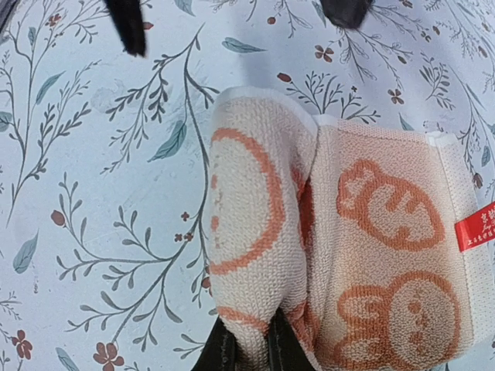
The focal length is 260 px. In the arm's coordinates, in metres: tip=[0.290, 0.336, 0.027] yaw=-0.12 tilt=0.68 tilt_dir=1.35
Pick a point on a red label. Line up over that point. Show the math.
Red label: pixel (475, 231)
Spot straight below the gripper: (248, 306)
Gap right in the picture ≈ 0.108 m
Gap up in the picture ≈ 0.026 m
Picture right, in the arm's axes = (cos(yaw), sin(yaw)) = (cos(-0.12), sin(-0.12)) = (0.993, -0.120)
Picture up, in the arm's axes = (-sin(yaw), cos(yaw)) = (0.120, 0.993)
Move = gap right × picture right + gap up × picture up = 0.108 × (0.993, -0.120) + 0.026 × (0.120, 0.993) = (0.110, 0.013) m
Goal = tip + move = (0.290, 0.336) + (0.110, 0.013) = (0.400, 0.349) m
Length of the move = √(0.110² + 0.013²) = 0.111 m
Lined up to begin with (within 0.02 m)? 0.111 ≥ 0.02, so no
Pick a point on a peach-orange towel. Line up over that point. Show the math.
Peach-orange towel: pixel (336, 212)
Spot straight below the gripper: (248, 306)
Gap right in the picture ≈ 0.037 m
Gap up in the picture ≈ 0.041 m
Picture right, in the arm's axes = (cos(yaw), sin(yaw)) = (cos(-0.12), sin(-0.12)) = (0.993, -0.120)
Picture up, in the arm's axes = (-sin(yaw), cos(yaw)) = (0.120, 0.993)
Move = gap right × picture right + gap up × picture up = 0.037 × (0.993, -0.120) + 0.041 × (0.120, 0.993) = (0.042, 0.036) m
Goal = tip + move = (0.290, 0.336) + (0.042, 0.036) = (0.332, 0.372) m
Length of the move = √(0.042² + 0.036²) = 0.055 m
Lined up to begin with (within 0.02 m)? 0.055 ≥ 0.02, so no
